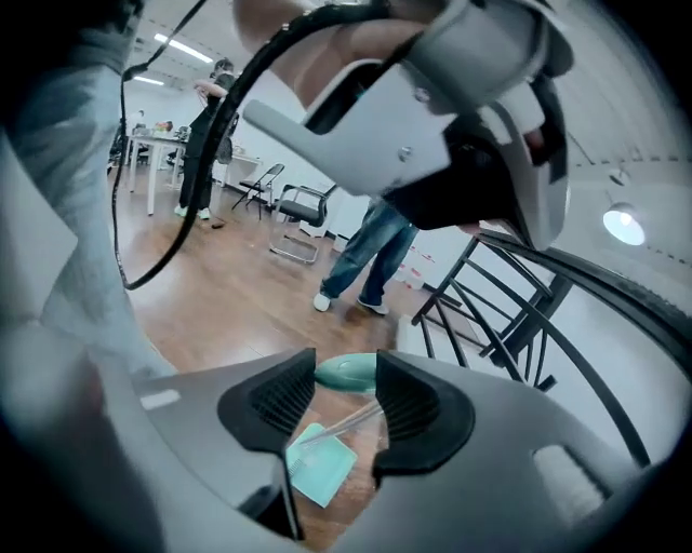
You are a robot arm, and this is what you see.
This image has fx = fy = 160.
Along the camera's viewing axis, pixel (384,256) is 114.1 cm out.
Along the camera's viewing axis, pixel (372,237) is 94.6 cm out.
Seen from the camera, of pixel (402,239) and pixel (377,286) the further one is pixel (377,286).
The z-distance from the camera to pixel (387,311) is 131.4 cm.
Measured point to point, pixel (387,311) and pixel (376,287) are 24.9 cm apart.
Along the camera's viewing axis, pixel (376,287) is 123.3 cm out.
